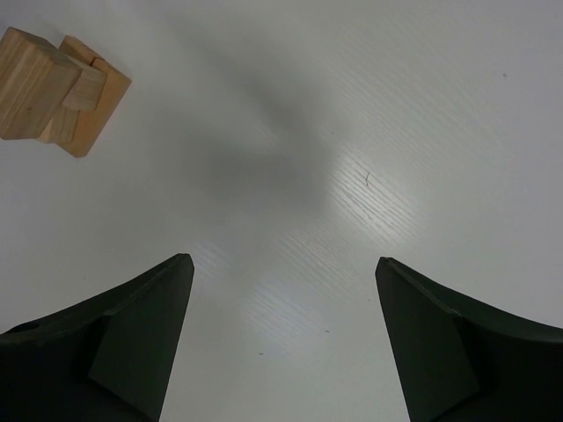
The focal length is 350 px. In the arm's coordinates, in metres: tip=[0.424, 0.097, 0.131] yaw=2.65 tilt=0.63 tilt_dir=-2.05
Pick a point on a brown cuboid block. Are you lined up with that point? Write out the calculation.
Brown cuboid block: at (38, 75)
Where the gripper would land if lowered straight down: (284, 203)
Offset right in the picture ≈ -0.143 m
Offset up in the picture ≈ 0.090 m
Picture right, in the arm's axes = (cos(yaw), sin(yaw)) = (cos(2.65), sin(2.65)) = (-0.882, 0.472)
Picture up, in the arm's axes = (-sin(yaw), cos(yaw)) = (-0.472, -0.882)
Move = offset right × picture right + offset up × picture up = -0.143 × (-0.882, 0.472) + 0.090 × (-0.472, -0.882) = (0.084, -0.147) m
Goal = tip + move = (0.424, 0.097) + (0.084, -0.147) = (0.508, -0.050) m
Distance to move = √(0.084² + (-0.147)²) = 0.169 m
Lined up (within 0.02 m)? 0.169 ≥ 0.02, so no
